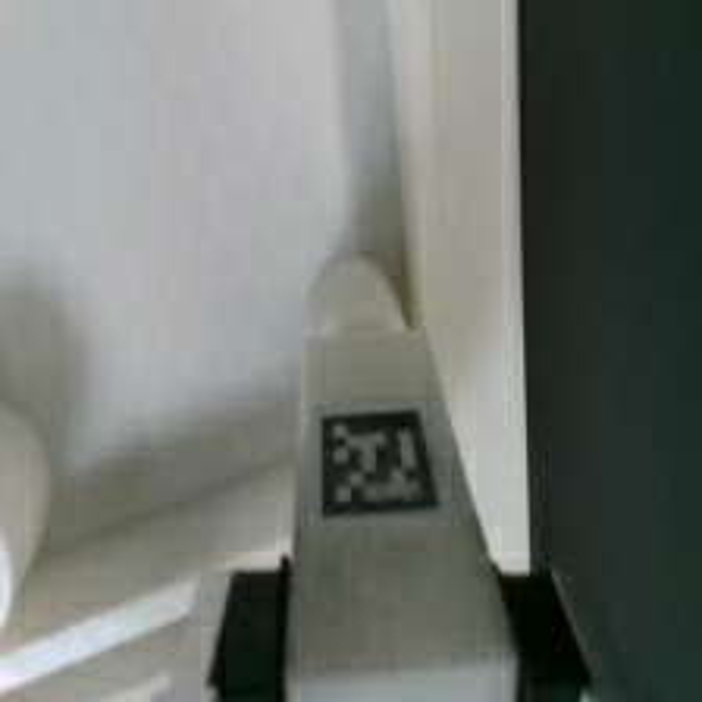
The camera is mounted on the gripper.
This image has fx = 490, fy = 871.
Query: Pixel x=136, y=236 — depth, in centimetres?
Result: Looks like 14.3 cm.
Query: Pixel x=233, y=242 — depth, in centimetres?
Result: Looks like 14.7 cm.
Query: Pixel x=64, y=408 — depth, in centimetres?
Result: Looks like 15.1 cm.
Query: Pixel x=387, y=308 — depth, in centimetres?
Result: Looks like 13.8 cm.
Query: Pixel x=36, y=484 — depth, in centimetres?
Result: Looks like 14.7 cm.
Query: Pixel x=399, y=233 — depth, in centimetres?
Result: Looks like 15.3 cm.
